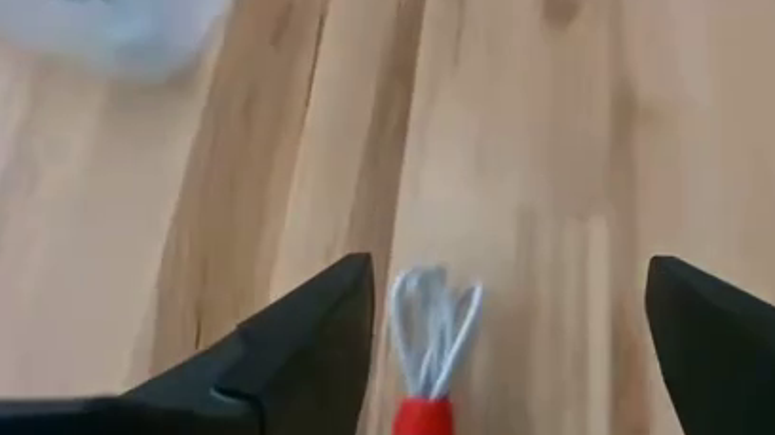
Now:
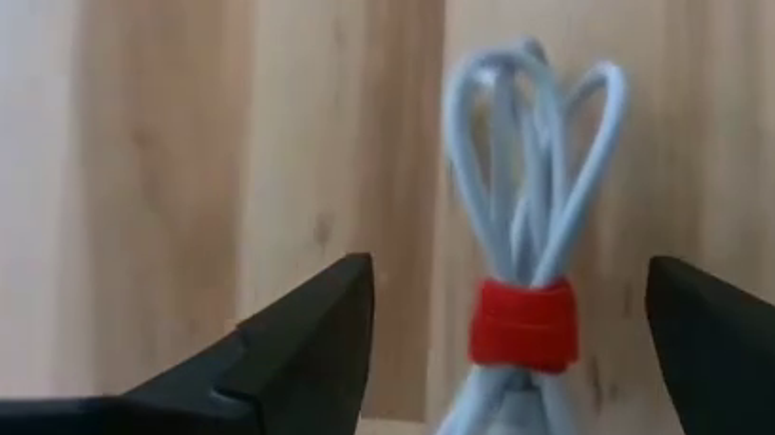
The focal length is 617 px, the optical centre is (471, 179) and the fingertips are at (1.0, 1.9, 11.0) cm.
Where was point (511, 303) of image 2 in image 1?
[417, 409]
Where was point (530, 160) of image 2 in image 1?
[433, 331]
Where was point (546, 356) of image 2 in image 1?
out of view
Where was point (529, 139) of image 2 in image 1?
[432, 320]
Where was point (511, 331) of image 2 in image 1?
[416, 424]
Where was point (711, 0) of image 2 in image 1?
[537, 252]
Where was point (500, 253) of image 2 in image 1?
[414, 381]
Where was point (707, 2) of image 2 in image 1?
[535, 252]
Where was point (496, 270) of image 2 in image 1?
[411, 391]
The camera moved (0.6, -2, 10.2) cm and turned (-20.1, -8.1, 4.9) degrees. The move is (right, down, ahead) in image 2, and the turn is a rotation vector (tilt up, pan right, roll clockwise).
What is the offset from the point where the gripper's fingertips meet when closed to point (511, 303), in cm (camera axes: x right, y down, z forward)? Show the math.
Match in image 1: (417, 409)
Lens distortion: small
With the camera's turn undone = (417, 409) rotated by (20.1, 8.1, -4.9) degrees = (515, 182)
Disparity in y = 182 − 303 = -121 px
Pixels from centre = 182 − 179 = 3 px
Depth = (focal length × move down − pixels from centre × move ahead) ÷ disparity = (617 × (-2) − 3 × 10.2) ÷ (-121) = (-1234 − 30.6) ÷ (-121) = -1264.6 ÷ (-121) = 10.5 cm
Right of the camera = (x − centre x) × depth ÷ focal length = (511 − 471) × 10.5 ÷ 617 = 0.7 cm
Down from the camera = (y − centre y) × depth ÷ focal length = (303 − 179) × 10.5 ÷ 617 = 2.1 cm
Offset = (right, down, depth) − fingertips = (0.7, 2.1, 10.5) − (1.0, 1.9, 11.0) = (-0.3, 0.2, -0.5) cm
If I closed now, would that point be between the fingertips? yes
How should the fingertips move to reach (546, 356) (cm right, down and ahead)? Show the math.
Match in image 1: out of view, so can't triangulate
Depth by eye ≈ 11.2 cm
Right of the camera = (x − centre x) × depth ÷ focal length = (546 − 471) × 11.2 ÷ 617 = 1.4 cm
Down from the camera = (y − centre y) × depth ÷ focal length = (356 − 179) × 11.2 ÷ 617 = 3.2 cm
Offset = (right, down, depth) − fingertips = (1.4, 3.2, 11.2) − (1.0, 1.9, 11.0) = (0.4, 1.3, 0.2) cm
If I closed now, would that point be between the fingertips? maybe
